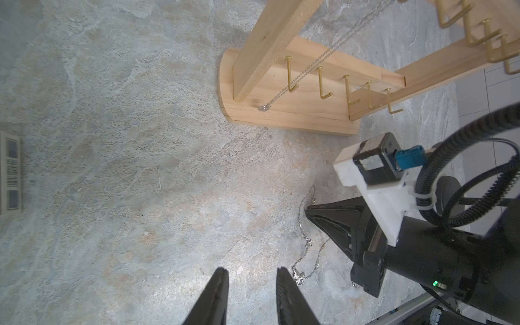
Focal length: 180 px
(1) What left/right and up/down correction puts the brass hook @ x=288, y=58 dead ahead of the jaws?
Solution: right: 0.032 meters, up: 0.099 meters
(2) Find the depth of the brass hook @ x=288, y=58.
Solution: 0.166 meters
